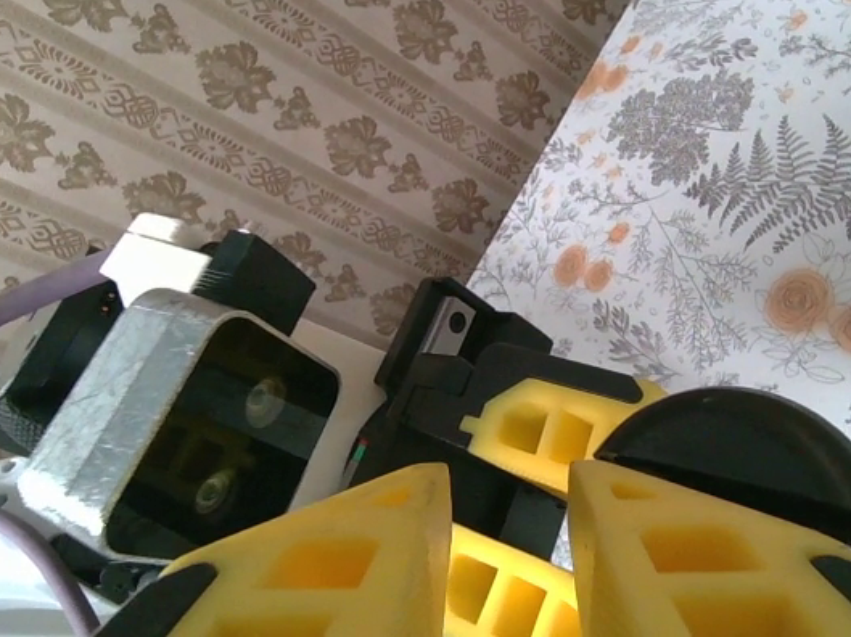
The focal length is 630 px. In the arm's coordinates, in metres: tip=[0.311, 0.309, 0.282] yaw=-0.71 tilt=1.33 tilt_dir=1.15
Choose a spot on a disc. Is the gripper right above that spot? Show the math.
Disc: pixel (739, 476)
Where the gripper would land: below the picture
Error right in the picture ≈ 0.026 m
Error up in the picture ≈ -0.001 m
Picture right, in the arm's axes = (cos(yaw), sin(yaw)) = (cos(-0.71), sin(-0.71)) = (0.758, -0.652)
Picture up, in the arm's axes = (-sin(yaw), cos(yaw)) = (0.652, 0.758)
Move = error right × picture right + error up × picture up = 0.026 × (0.758, -0.652) + (-0.001) × (0.652, 0.758) = (0.019, -0.018) m
Goal = tip + move = (0.311, 0.309) + (0.019, -0.018) = (0.330, 0.291) m
Length of the move = √(0.019² + (-0.018)²) = 0.026 m
Lined up (within 0.02 m)? 0.026 ≥ 0.02, so no
